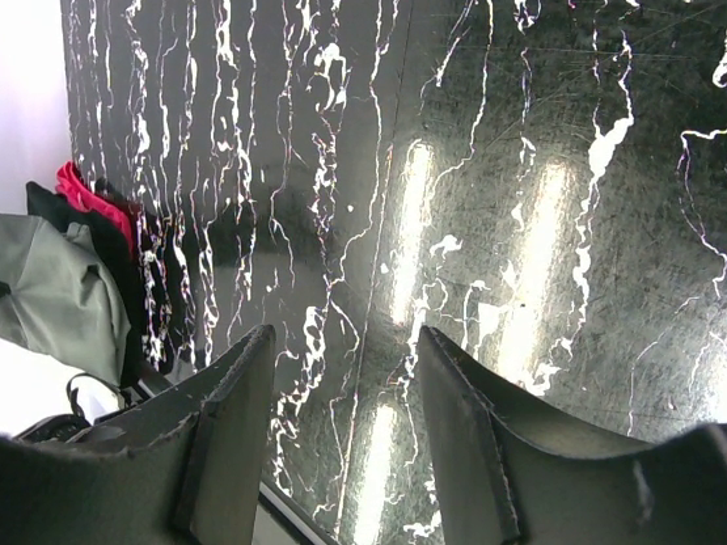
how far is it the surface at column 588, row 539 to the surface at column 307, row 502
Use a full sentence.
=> The distance from the surface at column 588, row 539 to the surface at column 307, row 502 is 45 centimetres.
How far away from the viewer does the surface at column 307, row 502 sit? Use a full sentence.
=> The surface at column 307, row 502 has a depth from the camera of 46 centimetres.
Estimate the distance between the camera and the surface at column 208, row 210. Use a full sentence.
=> Along the camera's viewing axis, the surface at column 208, row 210 is 49 centimetres out.
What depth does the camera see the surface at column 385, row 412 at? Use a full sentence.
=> Relative to the camera, the surface at column 385, row 412 sits at a depth of 37 centimetres.
